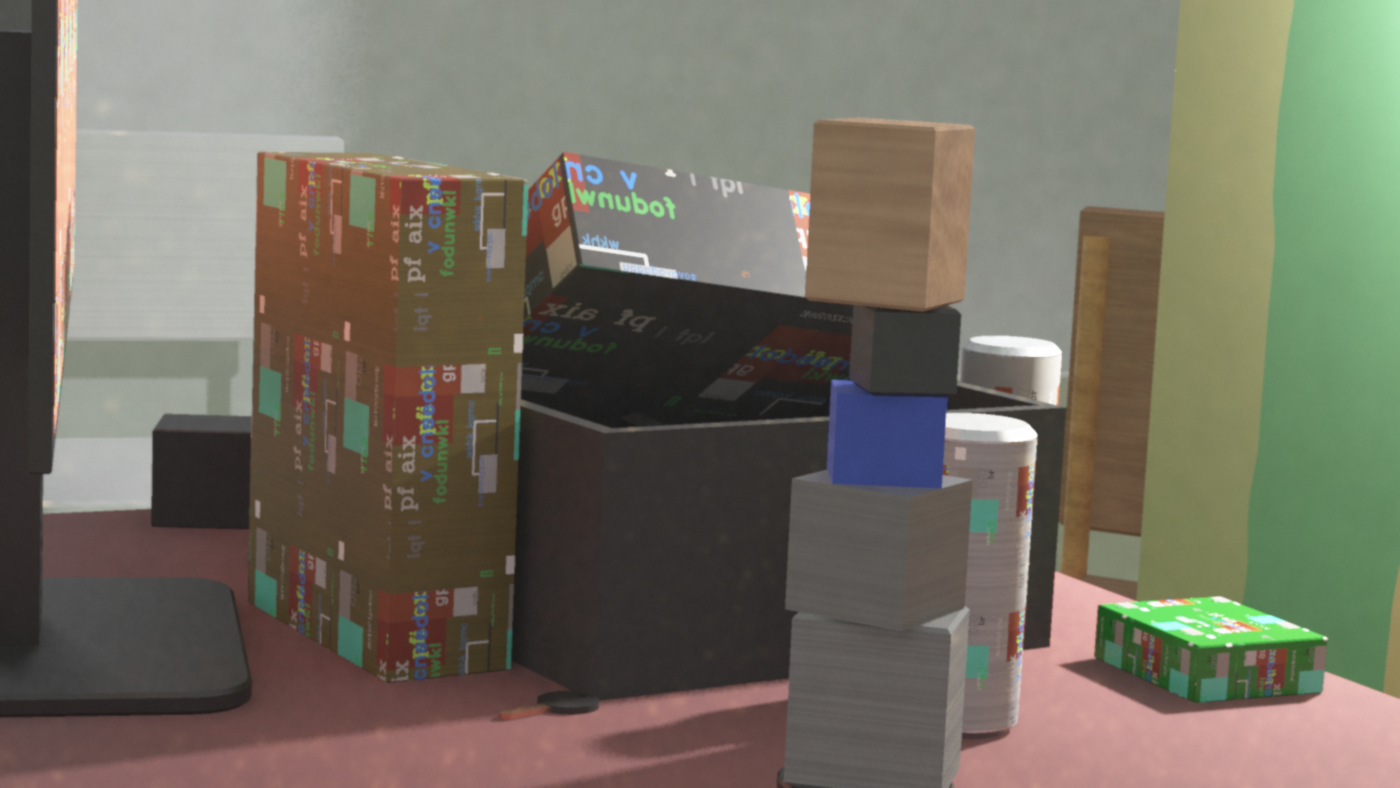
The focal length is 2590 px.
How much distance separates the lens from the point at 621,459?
3.697 ft

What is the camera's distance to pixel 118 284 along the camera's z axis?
10.658 ft

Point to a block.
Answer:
(885, 438)

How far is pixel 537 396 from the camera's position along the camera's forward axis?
1.321 m

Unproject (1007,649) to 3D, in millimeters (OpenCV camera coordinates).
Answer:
(131, 109, 1103)

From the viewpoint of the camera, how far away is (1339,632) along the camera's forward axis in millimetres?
1672

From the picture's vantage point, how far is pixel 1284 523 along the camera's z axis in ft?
5.635

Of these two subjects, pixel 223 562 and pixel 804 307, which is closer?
pixel 804 307

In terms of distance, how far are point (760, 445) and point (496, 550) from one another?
12.9cm

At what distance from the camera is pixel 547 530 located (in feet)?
3.830

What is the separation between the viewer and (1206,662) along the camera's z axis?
1.181 meters

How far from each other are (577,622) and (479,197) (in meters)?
0.193

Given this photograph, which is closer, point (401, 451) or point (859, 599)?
point (859, 599)

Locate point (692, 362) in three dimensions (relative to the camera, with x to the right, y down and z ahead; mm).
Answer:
(-4, -16, 1317)

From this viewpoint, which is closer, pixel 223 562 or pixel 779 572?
pixel 779 572

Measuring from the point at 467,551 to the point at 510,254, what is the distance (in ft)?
0.443

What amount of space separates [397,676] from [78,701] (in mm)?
147

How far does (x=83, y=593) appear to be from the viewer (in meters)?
1.251
